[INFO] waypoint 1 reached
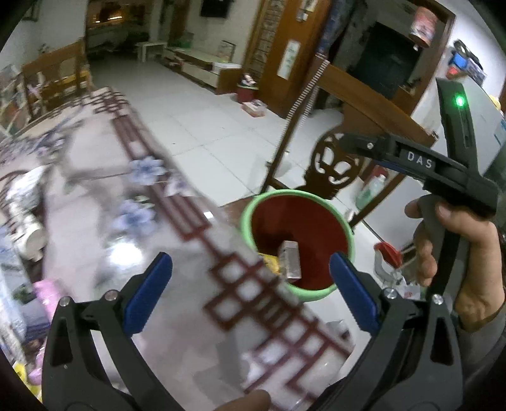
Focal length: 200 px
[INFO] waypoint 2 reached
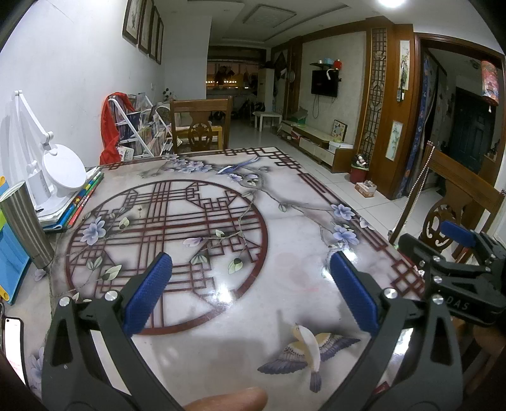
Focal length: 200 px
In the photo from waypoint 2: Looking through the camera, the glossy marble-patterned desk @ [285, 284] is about twenty-six centimetres away.
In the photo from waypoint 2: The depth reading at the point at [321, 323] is twenty centimetres.
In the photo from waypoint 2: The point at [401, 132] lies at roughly one hundred sixty-eight centimetres from the camera.
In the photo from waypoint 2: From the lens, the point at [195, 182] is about fifty-two centimetres away.
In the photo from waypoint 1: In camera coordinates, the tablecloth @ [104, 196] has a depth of twenty-two centimetres.
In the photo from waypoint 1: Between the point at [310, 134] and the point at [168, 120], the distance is one hundred fifty-three centimetres.
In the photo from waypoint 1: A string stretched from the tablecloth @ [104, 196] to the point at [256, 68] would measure two hundred forty-one centimetres.
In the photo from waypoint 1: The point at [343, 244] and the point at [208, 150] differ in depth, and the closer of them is the point at [343, 244].
